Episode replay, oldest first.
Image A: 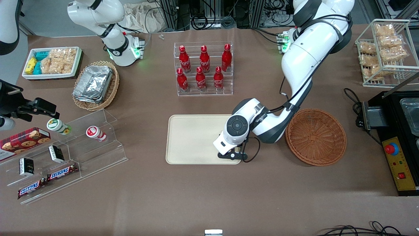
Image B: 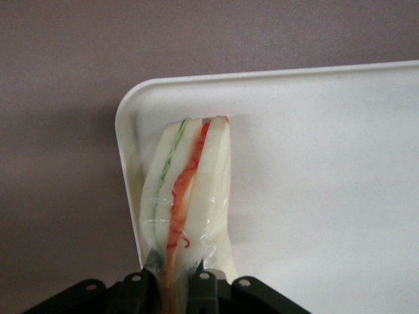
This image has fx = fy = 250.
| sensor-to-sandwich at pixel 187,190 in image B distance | 13.8 centimetres |
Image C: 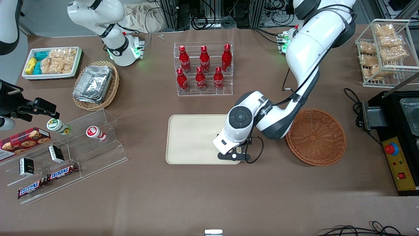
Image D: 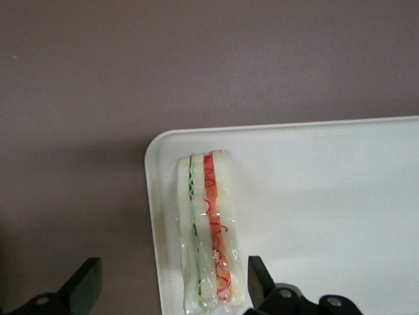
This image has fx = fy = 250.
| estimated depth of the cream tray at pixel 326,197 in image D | 29.1 centimetres |
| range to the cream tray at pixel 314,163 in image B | 20.5 centimetres |
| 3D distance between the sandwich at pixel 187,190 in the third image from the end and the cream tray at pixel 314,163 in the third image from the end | 11.9 centimetres |
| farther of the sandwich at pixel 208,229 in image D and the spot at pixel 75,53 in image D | the spot at pixel 75,53 in image D |
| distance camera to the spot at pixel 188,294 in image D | 20.6 centimetres |
